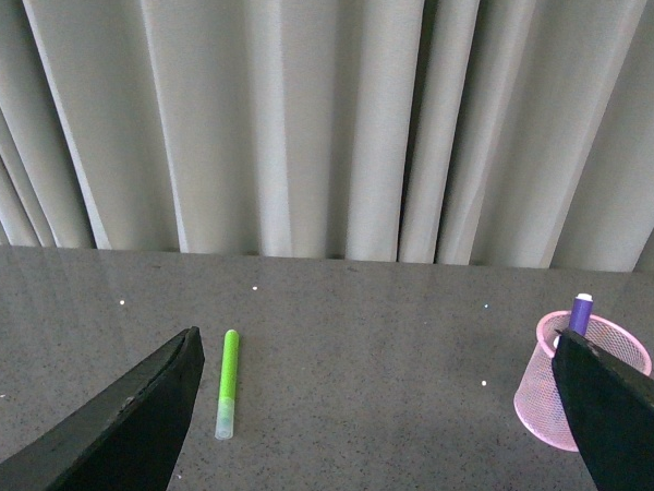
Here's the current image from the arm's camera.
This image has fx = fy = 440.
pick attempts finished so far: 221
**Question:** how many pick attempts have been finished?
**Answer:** 221 pick attempts

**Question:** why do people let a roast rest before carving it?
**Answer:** resting lets the juices settle back into the meat so less runs out when you cut it.

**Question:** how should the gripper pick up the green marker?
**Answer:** close the fingers across its narrow middle from above and squeeze gently so it doesn't roll away.

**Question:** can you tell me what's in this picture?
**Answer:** a gripper's two dark fingers reach over a speckled grey table with a green marker lying on it and a pink mesh cup holding a purple marker, with a pale curtain behind.

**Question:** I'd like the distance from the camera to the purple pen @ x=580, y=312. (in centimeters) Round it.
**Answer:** 39

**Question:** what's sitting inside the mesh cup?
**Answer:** a purple marker with a white tip is standing in the cup.

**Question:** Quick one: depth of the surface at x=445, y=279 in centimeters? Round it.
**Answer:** 63

